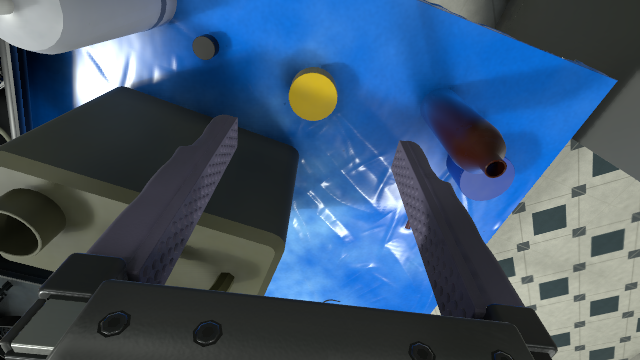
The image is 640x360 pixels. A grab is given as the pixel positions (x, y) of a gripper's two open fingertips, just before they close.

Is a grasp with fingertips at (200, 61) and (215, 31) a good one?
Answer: Yes

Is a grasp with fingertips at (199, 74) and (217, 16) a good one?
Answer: Yes

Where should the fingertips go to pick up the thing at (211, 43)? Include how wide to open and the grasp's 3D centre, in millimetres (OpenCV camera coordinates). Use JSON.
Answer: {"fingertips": [[195, 64], [221, 26]], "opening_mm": 55, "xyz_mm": [-127, -151, 368]}

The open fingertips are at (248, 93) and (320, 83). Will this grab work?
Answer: No

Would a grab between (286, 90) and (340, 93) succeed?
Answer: Yes

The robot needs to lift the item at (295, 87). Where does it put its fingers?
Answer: [[281, 87], [344, 96]]

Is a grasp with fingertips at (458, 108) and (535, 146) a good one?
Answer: No

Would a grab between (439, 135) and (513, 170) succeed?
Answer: Yes

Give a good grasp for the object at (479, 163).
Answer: [[441, 155], [517, 146]]

